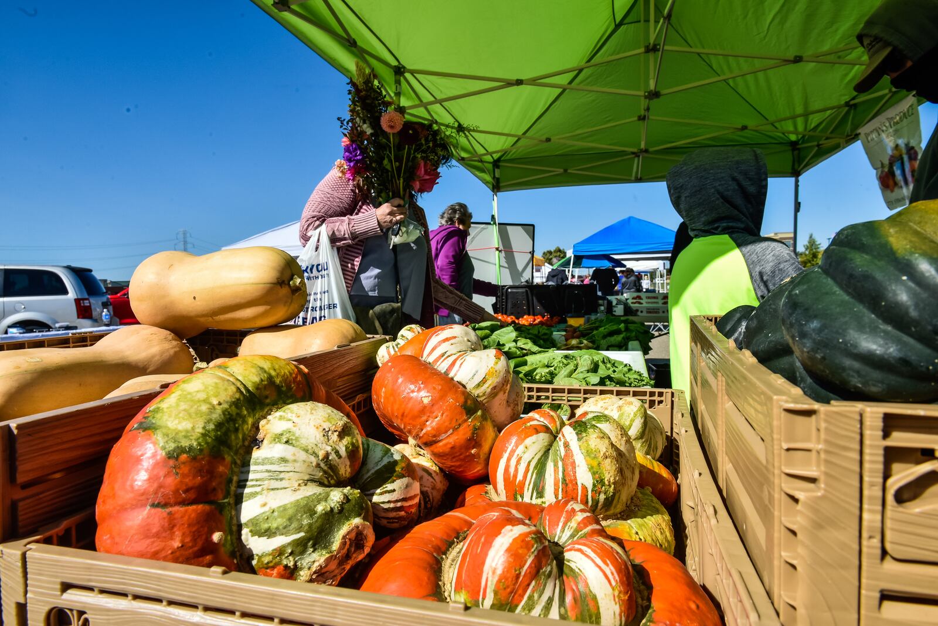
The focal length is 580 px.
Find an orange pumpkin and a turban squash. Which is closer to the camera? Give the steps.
Orange pumpkin: pixel (434, 416), depth ≈ 66.5 cm
Turban squash: pixel (251, 477), depth ≈ 48.8 cm
Depths: 48.8 < 66.5
Answer: turban squash
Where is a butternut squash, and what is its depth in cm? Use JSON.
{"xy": [217, 289], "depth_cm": 96.2}
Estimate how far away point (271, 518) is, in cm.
47.2
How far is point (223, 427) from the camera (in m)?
0.482
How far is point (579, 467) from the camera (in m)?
0.597
